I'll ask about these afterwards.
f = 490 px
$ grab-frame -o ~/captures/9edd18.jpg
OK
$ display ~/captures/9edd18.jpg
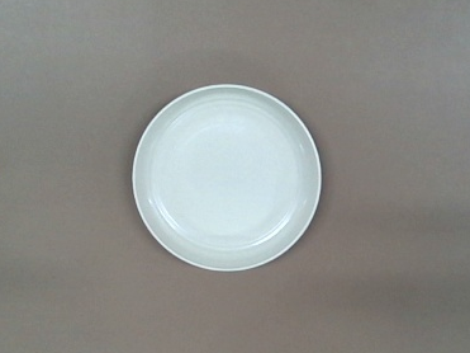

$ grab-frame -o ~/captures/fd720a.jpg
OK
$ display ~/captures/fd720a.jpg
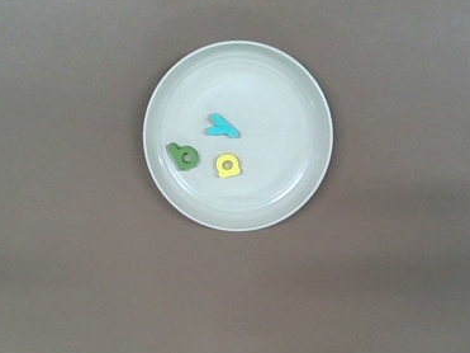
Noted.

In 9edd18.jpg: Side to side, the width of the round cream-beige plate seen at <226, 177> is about 0.200 m.
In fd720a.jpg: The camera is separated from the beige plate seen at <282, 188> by 0.544 m.
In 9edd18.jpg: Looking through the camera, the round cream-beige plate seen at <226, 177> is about 0.534 m away.
